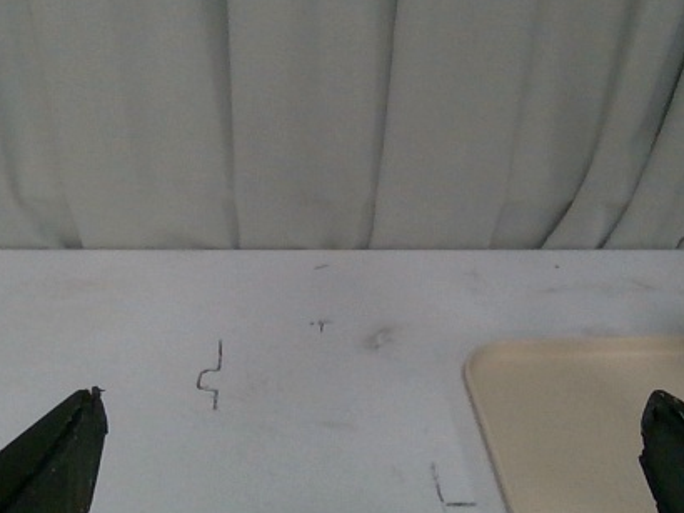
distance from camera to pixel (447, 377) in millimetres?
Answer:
That's 479 mm.
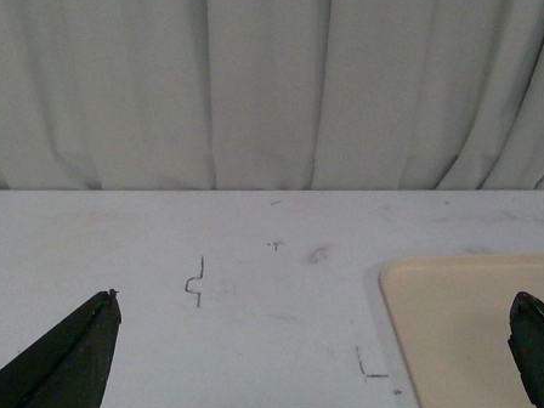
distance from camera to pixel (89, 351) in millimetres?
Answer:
That's 86 mm.
